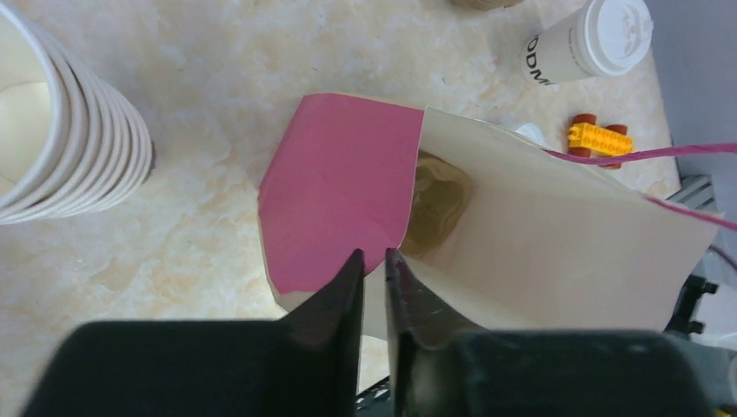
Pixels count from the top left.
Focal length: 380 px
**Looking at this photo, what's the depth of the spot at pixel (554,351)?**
32 mm or so.

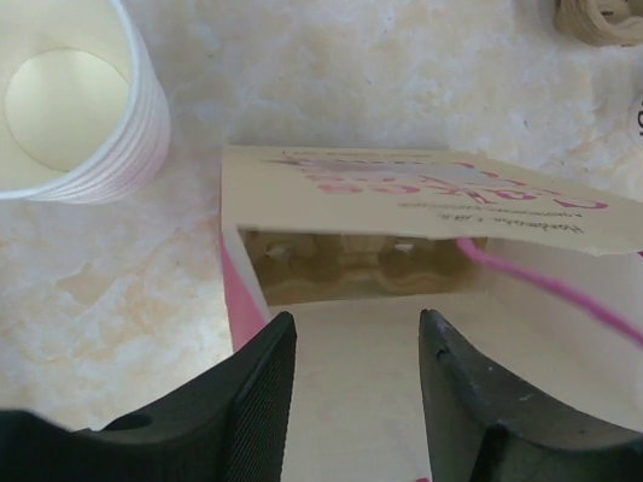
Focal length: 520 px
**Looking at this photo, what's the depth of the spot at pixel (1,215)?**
394 mm or so.

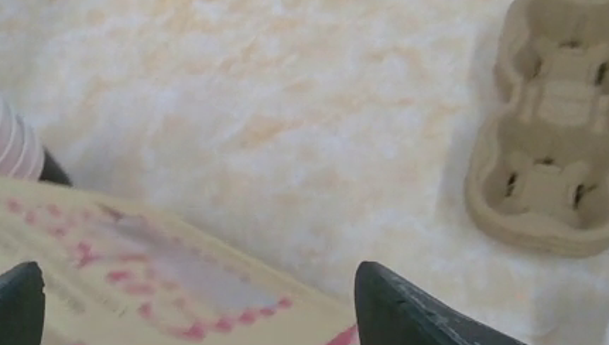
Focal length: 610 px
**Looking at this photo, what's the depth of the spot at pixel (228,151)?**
581 mm or so.

